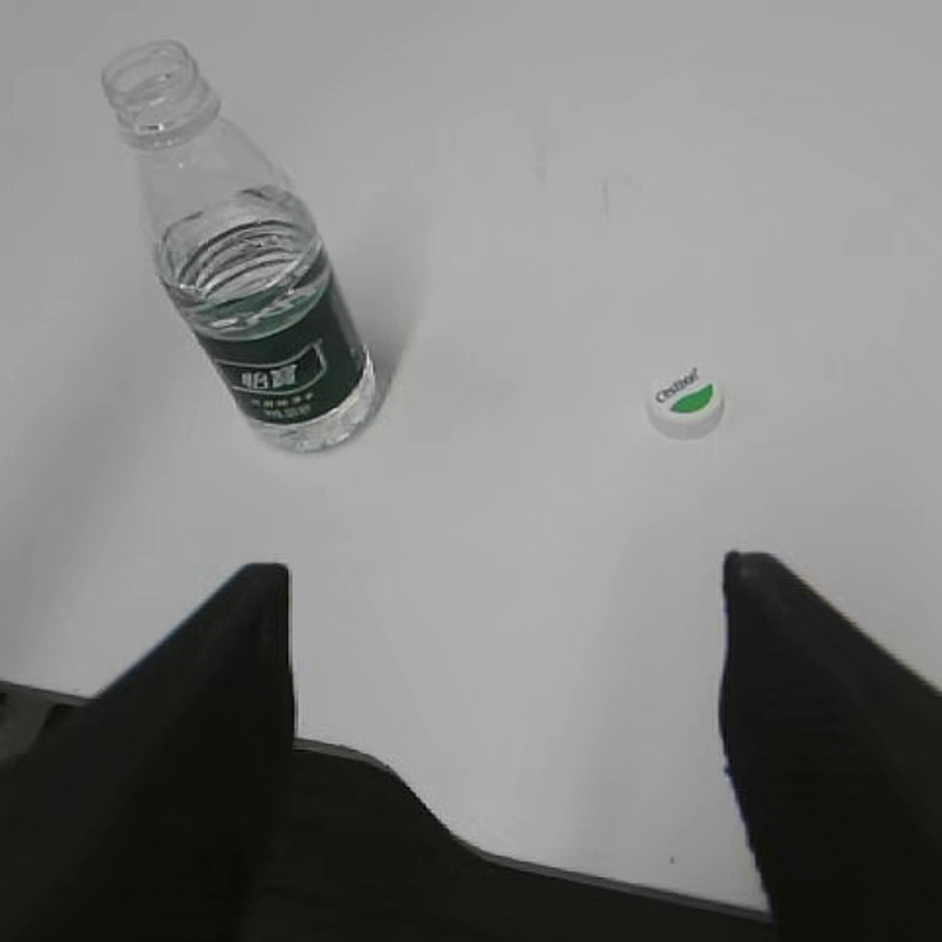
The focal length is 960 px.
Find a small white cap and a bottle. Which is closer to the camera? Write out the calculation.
Small white cap: at (689, 401), depth: about 38.7 cm
Bottle: at (244, 269), depth: about 32.9 cm
Comparison: 32.9 < 38.7
Closer to the camera: bottle
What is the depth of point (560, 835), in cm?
31.1
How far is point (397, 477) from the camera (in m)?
0.40
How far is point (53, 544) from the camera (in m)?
0.40
